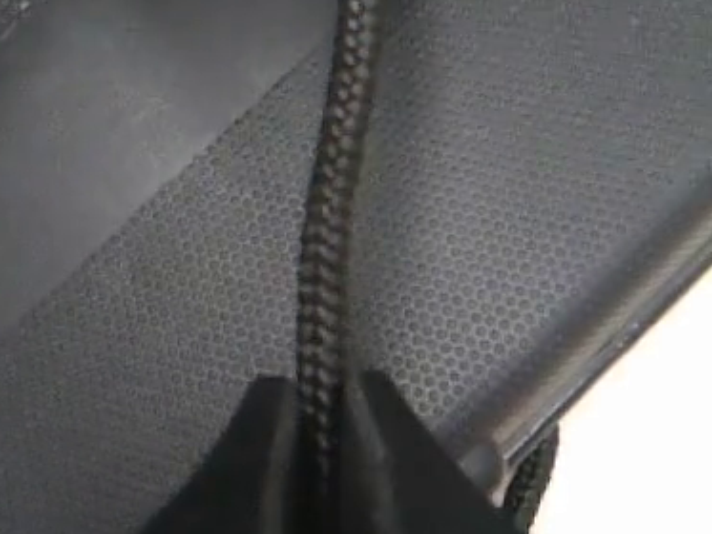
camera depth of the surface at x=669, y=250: 15cm
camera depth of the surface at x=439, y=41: 16cm
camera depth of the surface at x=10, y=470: 14cm
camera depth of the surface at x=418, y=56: 16cm
